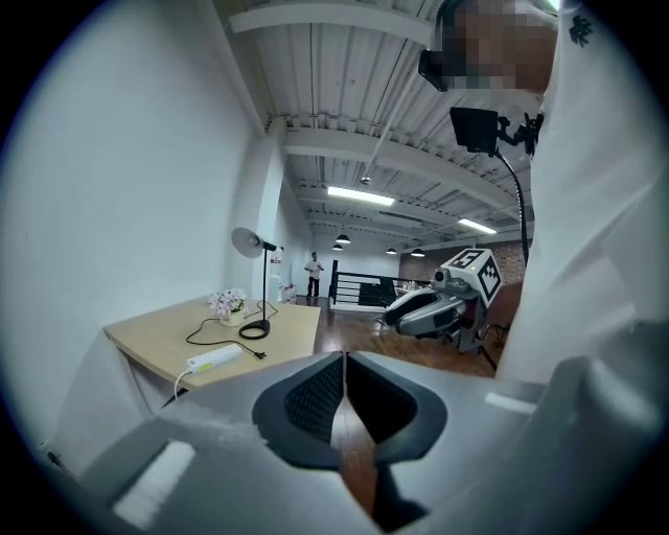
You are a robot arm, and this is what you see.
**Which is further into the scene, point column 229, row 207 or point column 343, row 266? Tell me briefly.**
Point column 343, row 266 is further away.

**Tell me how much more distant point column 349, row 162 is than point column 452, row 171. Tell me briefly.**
Estimated 0.64 m.

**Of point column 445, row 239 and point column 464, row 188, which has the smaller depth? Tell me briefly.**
The closer one is point column 464, row 188.

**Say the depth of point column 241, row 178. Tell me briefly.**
Around 1.30 m.

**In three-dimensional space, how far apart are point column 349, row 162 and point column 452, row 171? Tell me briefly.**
1.63 m or so.

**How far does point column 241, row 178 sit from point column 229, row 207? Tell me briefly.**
Close to 0.35 m.

